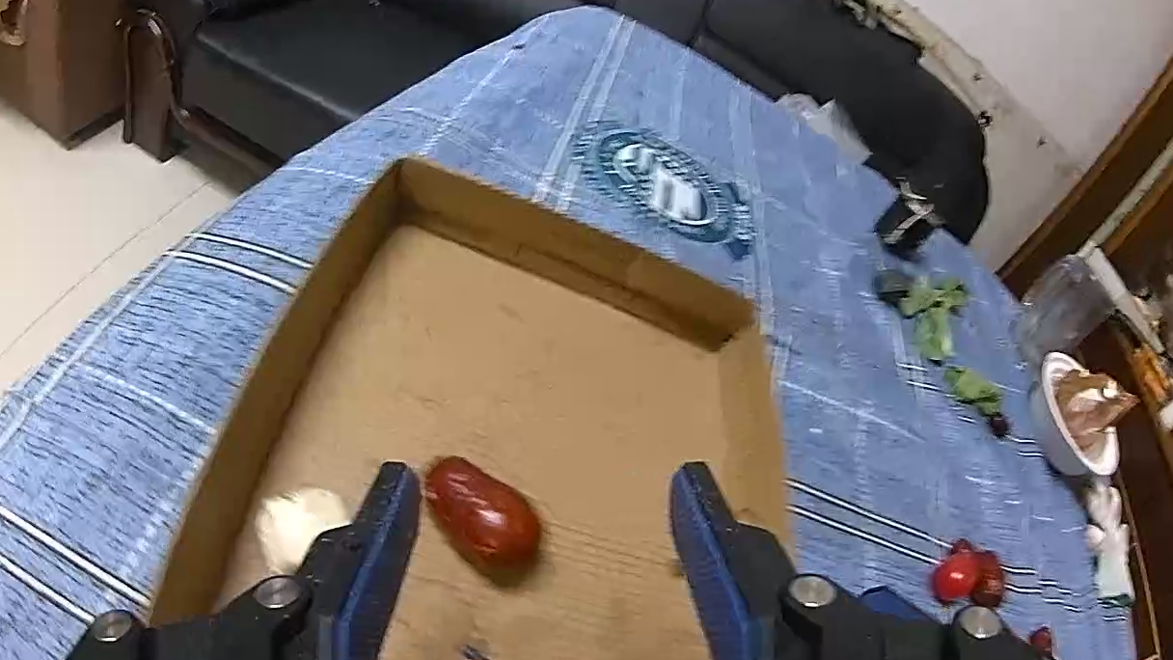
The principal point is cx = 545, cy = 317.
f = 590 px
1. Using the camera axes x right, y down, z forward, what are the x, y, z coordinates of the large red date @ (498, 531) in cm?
(-1.5, 6.7, 18.1)
